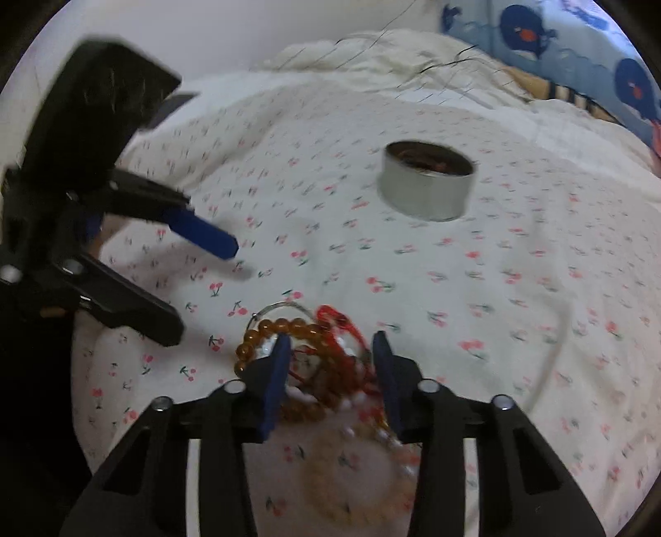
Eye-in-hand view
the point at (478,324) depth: 14.6 cm.
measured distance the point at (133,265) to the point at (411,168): 31.4 cm.
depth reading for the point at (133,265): 23.0 cm.
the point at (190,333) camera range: 16.2 cm.
